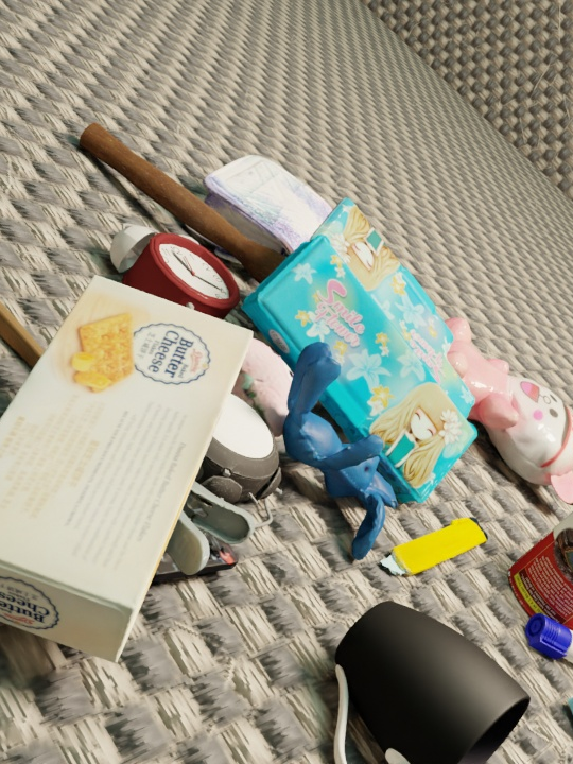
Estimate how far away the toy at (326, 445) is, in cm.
73.5
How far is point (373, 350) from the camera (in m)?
0.812
